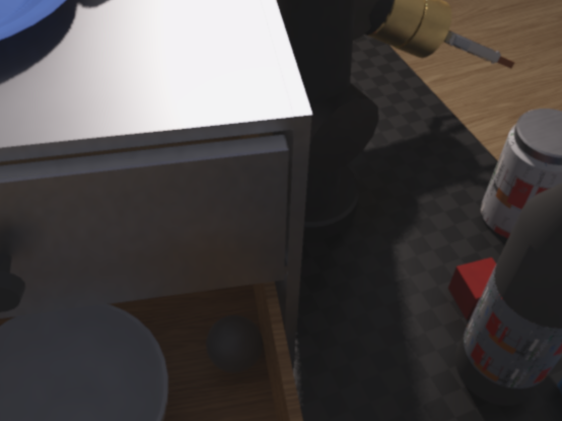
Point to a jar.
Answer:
[534,163]

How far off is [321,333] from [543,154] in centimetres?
31.1

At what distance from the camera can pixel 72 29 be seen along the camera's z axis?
14.59 inches

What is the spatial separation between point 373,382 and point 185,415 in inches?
9.74

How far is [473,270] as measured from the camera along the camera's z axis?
2.313 ft

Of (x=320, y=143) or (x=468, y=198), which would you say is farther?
(x=468, y=198)

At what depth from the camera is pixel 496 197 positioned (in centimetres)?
76.5

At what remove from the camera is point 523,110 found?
6.821 ft

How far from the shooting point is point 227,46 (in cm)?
36.2

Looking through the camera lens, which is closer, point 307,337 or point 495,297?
point 495,297

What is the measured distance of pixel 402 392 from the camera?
0.657 metres

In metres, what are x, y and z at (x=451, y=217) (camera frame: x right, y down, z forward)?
(0.222, 0.009, 0.814)

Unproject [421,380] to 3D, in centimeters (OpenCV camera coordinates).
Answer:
(14.8, 18.0, 66.5)

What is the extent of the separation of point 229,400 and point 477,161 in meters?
0.545

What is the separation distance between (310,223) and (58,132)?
47.5cm

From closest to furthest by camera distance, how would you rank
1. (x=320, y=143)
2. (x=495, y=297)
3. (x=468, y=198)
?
1. (x=495, y=297)
2. (x=320, y=143)
3. (x=468, y=198)

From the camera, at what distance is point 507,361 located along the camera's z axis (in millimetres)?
589

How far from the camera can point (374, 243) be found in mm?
784
